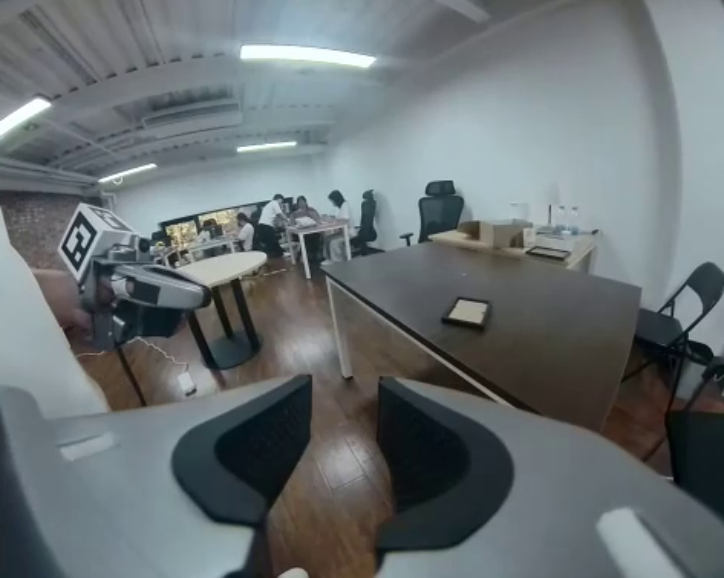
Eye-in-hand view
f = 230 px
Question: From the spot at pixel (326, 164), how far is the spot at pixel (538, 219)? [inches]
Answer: 170.0 inches

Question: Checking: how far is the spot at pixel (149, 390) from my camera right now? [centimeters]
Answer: 113.8 centimeters

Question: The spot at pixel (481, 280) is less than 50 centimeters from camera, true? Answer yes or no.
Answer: no

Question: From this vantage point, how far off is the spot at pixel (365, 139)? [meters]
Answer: 3.170 meters

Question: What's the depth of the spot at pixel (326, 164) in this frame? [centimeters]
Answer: 453.6 centimeters

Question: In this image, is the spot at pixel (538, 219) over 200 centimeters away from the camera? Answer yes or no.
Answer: no

